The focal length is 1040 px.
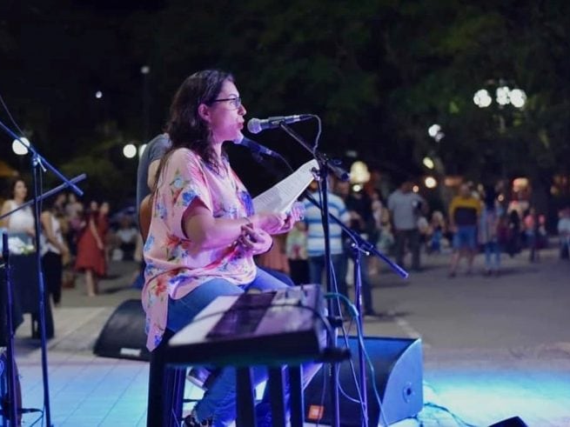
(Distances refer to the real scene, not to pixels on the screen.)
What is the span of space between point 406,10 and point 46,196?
56.9 feet

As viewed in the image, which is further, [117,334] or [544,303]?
[544,303]

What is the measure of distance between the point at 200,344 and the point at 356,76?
20794 mm

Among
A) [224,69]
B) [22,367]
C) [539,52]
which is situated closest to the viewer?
[22,367]

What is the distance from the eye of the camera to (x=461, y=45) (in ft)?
70.7

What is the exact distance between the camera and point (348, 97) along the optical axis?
23.4 meters

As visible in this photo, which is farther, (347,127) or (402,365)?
(347,127)

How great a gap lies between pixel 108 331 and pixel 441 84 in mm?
14786

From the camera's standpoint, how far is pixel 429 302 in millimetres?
14280

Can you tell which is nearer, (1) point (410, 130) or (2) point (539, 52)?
(2) point (539, 52)

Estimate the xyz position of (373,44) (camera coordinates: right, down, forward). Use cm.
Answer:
(217, -412, 2544)

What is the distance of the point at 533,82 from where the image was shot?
2069 centimetres

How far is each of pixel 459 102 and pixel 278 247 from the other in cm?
1037

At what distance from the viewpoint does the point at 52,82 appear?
29112 millimetres

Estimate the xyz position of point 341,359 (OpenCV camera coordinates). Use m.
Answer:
(0.19, 0.49, 3.47)

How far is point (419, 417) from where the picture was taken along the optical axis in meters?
6.85

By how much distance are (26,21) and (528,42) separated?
43.2 ft

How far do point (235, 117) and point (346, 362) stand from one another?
228 centimetres

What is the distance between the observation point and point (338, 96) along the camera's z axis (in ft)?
77.0

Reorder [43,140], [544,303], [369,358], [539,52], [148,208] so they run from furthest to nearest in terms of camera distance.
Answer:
1. [43,140]
2. [539,52]
3. [544,303]
4. [369,358]
5. [148,208]

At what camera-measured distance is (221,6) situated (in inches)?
978

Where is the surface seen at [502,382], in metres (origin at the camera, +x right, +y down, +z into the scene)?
(1.69, 1.31, 8.11)

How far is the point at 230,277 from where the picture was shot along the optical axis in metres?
4.61
